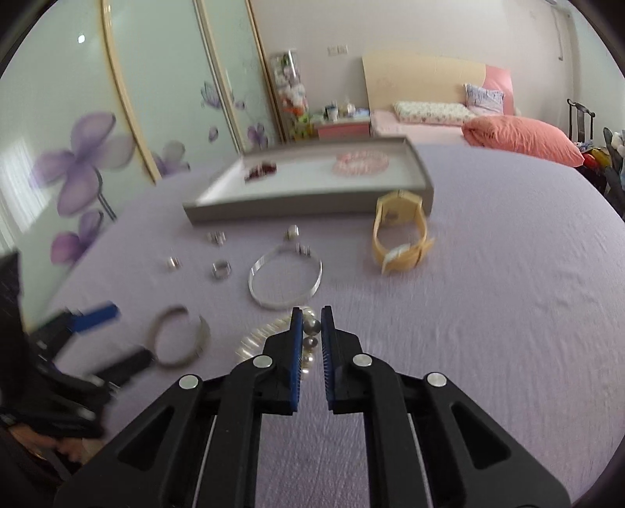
The point at 128,256 appears at a camera distance of 31.1 centimetres.
The z-distance from the camera to the point at 176,147 is 97.2 centimetres.
The estimated distance from the point at 112,234 to the point at 128,256 is 18.5 centimetres.
